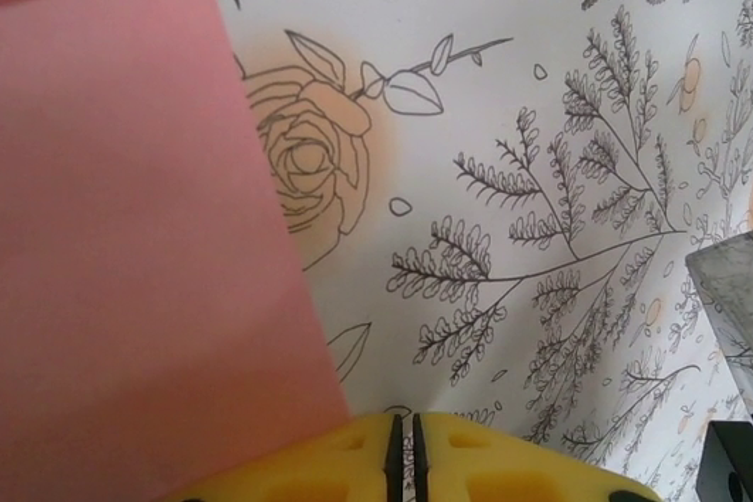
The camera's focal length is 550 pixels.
Q1. How far should you strafe to line up with the orange printed rose at (314, 129), in millimeters? Use a full sentence.
A1. To line the gripper up with the orange printed rose at (314, 129), it needs to move 12 mm to the left.

Q2. Figure out if the end effector must move up or down in its own image frame to point at the pink paper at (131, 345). Use a full sentence.
A2. To face the pink paper head-on, the arm should shift in its camera frame up.

Q3. Are the gripper and the sheet at (556, 91) aligned to within 40 mm? Write 1 for yes and 0 for no.
A3. 0

Q4. In the wrist image, what vertical offset does the orange printed rose at (314, 129) have from the end effector's pointing axis, in millimeters? Use a full sentence.
A4. From the hand camera's perspective, the orange printed rose at (314, 129) is offset from the gripper centerline by 53 mm up.

Q5. Quick check: fingertips to the sheet at (556, 91), along the approach axis, how far, in millimeters? Use a full sentence.
A5. Counting only the direction the gripper points, the sheet at (556, 91) is ahead of the jaw tips by 34 mm.

Q6. Should you shift left or right to be lined up with the pink paper? Use a full sentence.
A6. The side of the gripper that the pink paper is on is the left.

